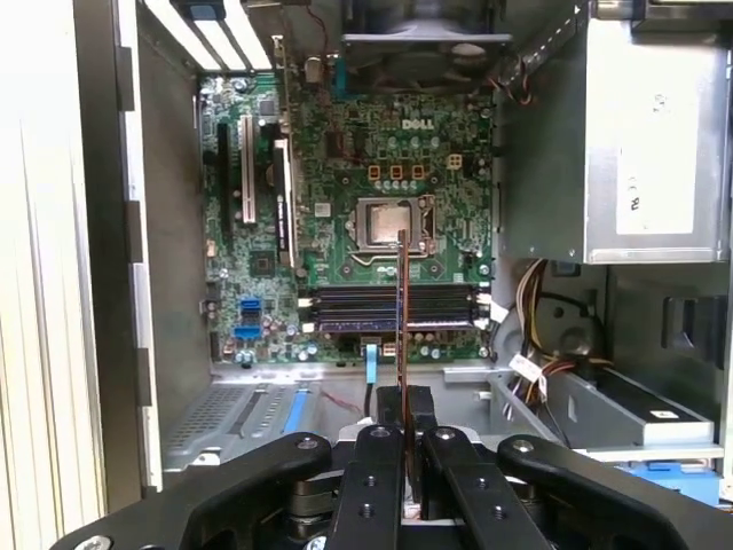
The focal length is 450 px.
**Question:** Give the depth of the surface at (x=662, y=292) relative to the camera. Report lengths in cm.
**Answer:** 31.3 centimetres.

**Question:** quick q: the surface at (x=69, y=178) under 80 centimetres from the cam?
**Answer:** yes

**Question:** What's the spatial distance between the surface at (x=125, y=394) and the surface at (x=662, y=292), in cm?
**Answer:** Just about 34.6 centimetres.

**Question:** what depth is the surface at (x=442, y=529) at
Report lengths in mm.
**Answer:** It's roughly 85 millimetres from the lens.

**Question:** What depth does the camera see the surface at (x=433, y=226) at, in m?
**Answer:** It's about 0.384 metres away.

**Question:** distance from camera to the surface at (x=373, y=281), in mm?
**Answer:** The camera is 392 millimetres from the surface at (x=373, y=281).

